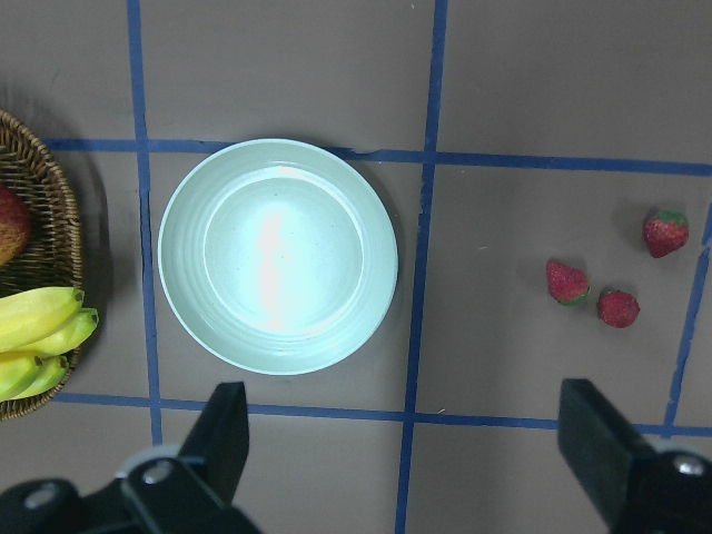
### Quick sanity check: is the plate @ (278, 253) closer than 8 inches to the end effector tips? (Y/N)
N

